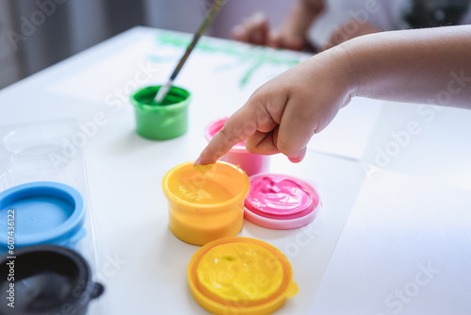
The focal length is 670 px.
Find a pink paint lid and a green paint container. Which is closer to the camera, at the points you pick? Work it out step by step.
Pink paint lid: at (281, 202), depth ≈ 38.2 cm
Green paint container: at (161, 113), depth ≈ 44.0 cm
Compare the depths: 38.2 < 44.0
Closer to the camera: pink paint lid
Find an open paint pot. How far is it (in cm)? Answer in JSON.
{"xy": [205, 201], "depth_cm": 36.6}
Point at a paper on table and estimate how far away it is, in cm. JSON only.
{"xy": [211, 82], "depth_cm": 53.8}
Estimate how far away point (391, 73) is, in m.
0.370
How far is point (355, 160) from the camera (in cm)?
43.4
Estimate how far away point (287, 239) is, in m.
0.365
